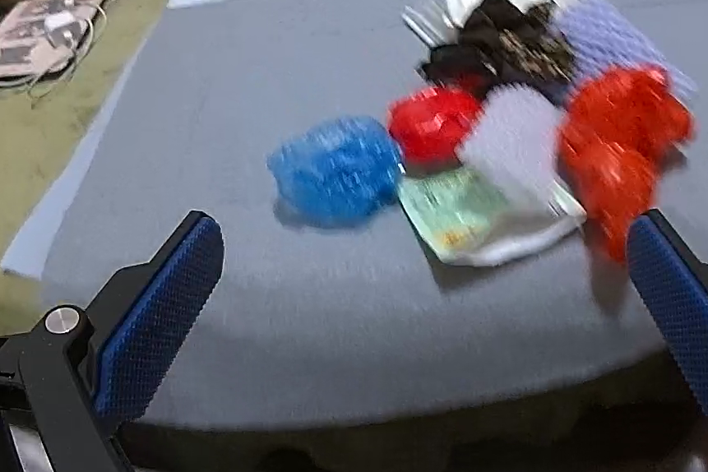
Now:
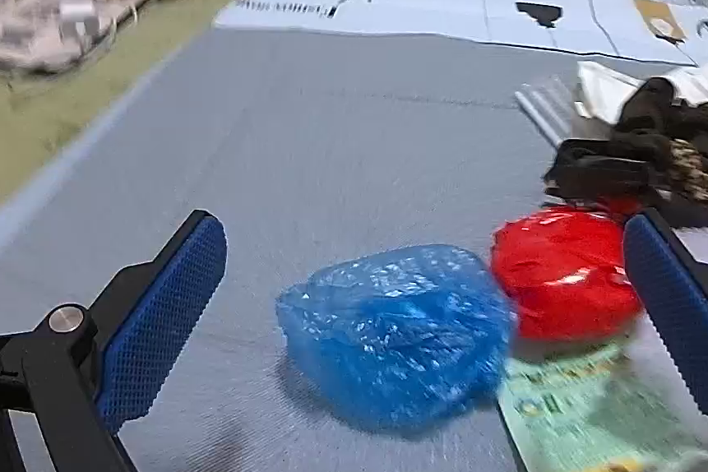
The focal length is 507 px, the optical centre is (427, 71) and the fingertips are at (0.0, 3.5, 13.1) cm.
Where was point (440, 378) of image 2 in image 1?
[362, 186]
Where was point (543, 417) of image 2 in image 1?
[427, 207]
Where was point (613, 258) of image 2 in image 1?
[460, 110]
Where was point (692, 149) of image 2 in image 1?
[517, 37]
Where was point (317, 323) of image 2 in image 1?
[290, 167]
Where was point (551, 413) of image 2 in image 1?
[432, 204]
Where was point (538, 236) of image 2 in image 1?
[414, 104]
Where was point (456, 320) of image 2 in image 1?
[366, 154]
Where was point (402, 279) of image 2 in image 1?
[334, 138]
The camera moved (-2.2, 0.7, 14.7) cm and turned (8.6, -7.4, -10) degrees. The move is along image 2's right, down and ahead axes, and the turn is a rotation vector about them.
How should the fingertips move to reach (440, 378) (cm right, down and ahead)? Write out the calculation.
In image 1: (362, 186)
Lens distortion: too large to triangulate
Estimated depth ~ 14.8 cm
Right of the camera ~ 0.4 cm
Down from the camera ~ 10.3 cm
From the fingertips = (right, down, depth) - fingertips = (0.4, 10.3, 14.8) - (0.0, 3.5, 13.1) = (0.4, 6.8, 1.7) cm
Would closing now pinch that exact spot? no
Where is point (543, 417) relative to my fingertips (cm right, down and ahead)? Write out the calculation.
In image 1: (427, 207)
Lens distortion: too large to triangulate
Estimated depth ~ 15.1 cm
Right of the camera ~ 4.2 cm
Down from the camera ~ 12.7 cm
From the fingertips = (right, down, depth) - fingertips = (4.2, 12.7, 15.1) - (0.0, 3.5, 13.1) = (4.2, 9.2, 2.0) cm
Would closing now pinch that exact spot? no
